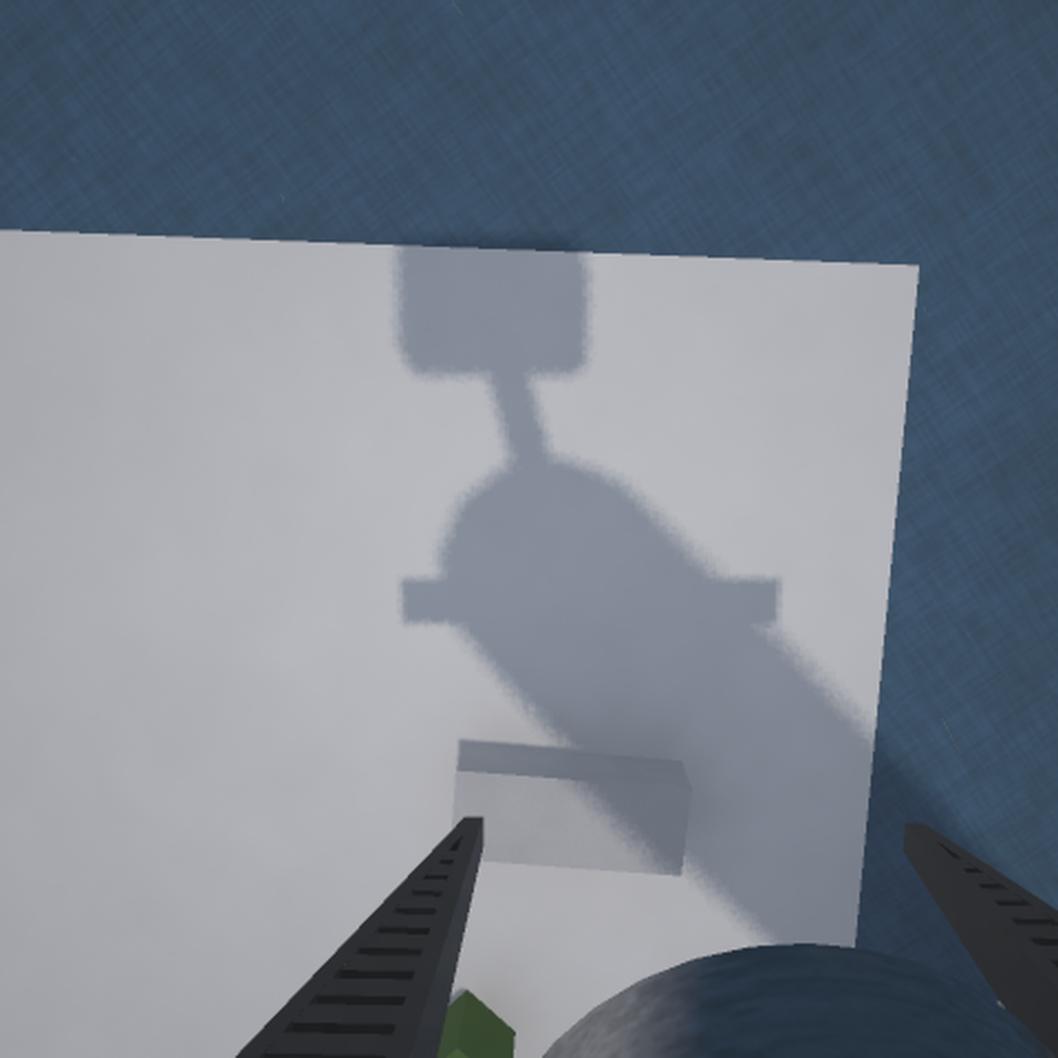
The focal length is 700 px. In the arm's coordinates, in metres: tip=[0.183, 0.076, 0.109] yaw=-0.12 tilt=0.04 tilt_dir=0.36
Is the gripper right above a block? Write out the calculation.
Block: pixel (576, 807)
Going straight down, the gripper lands at: (633, 647)
Offset right in the image ≈ -0.023 m
Offset up in the image ≈ -0.056 m
Image right, in the arm's axes = (cos(yaw), sin(yaw)) = (cos(-0.12), sin(-0.12)) = (0.993, -0.120)
Image up, in the arm's axes = (-sin(yaw), cos(yaw)) = (0.120, 0.993)
Move = offset right × image right + offset up × image up = -0.023 × (0.993, -0.120) + (-0.056) × (0.120, 0.993) = (-0.030, -0.053) m
Target = tip + move = (0.183, 0.076) + (-0.030, -0.053) = (0.153, 0.023) m
Length of the move = √((-0.030)² + (-0.053)²) = 0.061 m
Lined up (within 0.02 m)? 0.061 ≥ 0.02, so no
